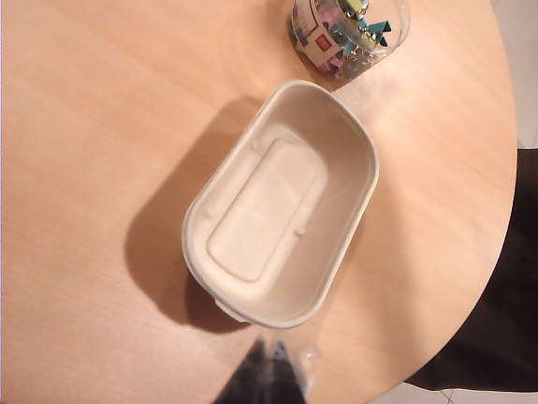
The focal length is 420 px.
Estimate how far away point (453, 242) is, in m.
0.464
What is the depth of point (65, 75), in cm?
28.4
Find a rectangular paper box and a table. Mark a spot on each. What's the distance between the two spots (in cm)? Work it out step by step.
Rectangular paper box: pixel (282, 202), depth ≈ 35.0 cm
Table: pixel (94, 98), depth ≈ 29.1 cm
Difference across the image ≈ 14.4 cm
Depth difference = 35.0 − 29.1 = 5.9 cm
Distance = √(difference across the image² + depth difference²) = √(14.4² + 5.9²) = 15.6 cm
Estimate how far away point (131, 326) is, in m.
0.271
